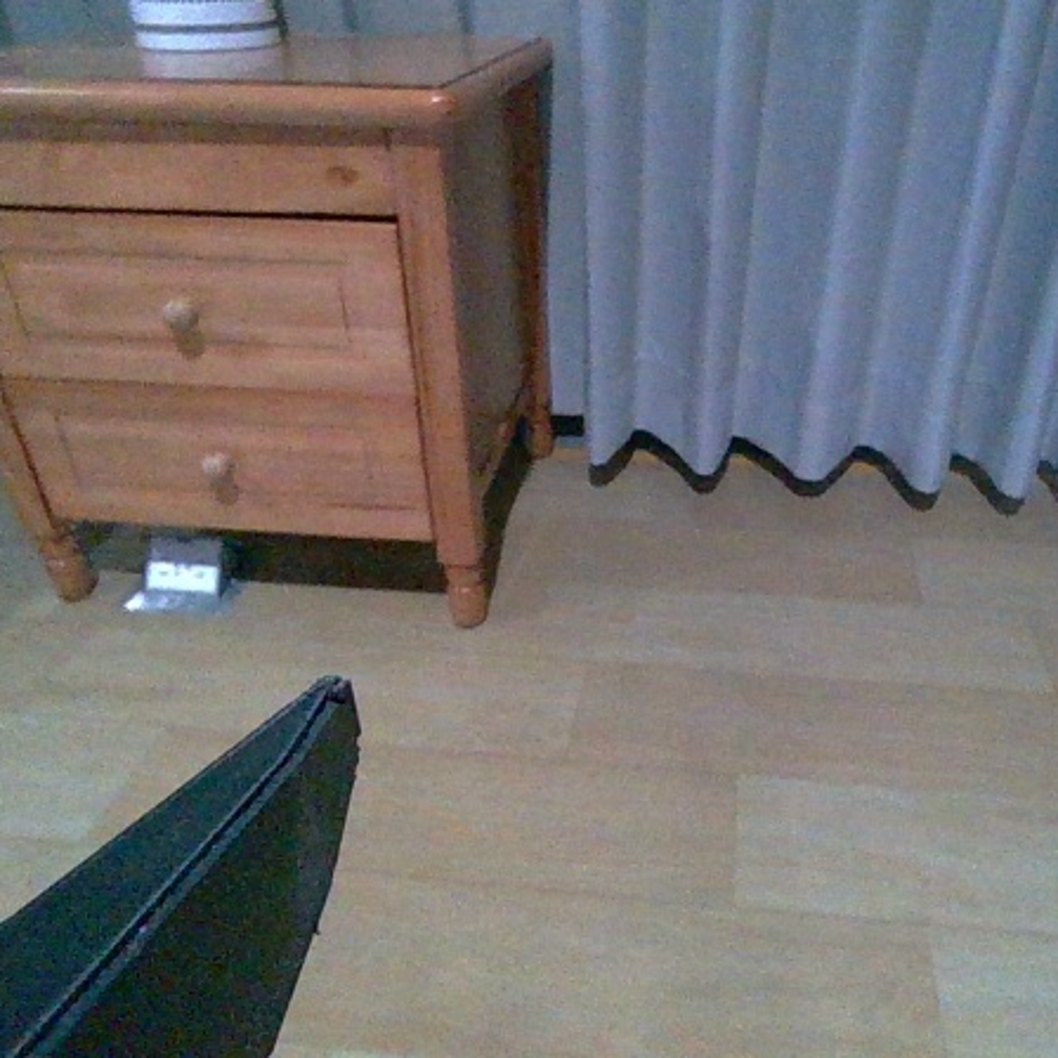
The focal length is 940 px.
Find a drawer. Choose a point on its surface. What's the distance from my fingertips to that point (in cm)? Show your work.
Where the fingertips would meet: at (730, 713), depth: about 10.0 cm
Drawer: at (180, 301), depth: about 76.0 cm
Ahead = object depth - fingertip depth = 76.0 - 10.0 = 66.0 cm
Right of the fingertips: about -39.5 cm
Down from the fingertips: about -18.6 cm
Distance = sqrt(ahead^2 + right^2 + down^2) = sqrt(66.0^2 + (-39.5)^2 + (-18.6)^2) = 79.1 cm
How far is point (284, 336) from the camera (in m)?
0.768
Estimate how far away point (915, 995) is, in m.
0.625
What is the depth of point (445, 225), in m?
0.719
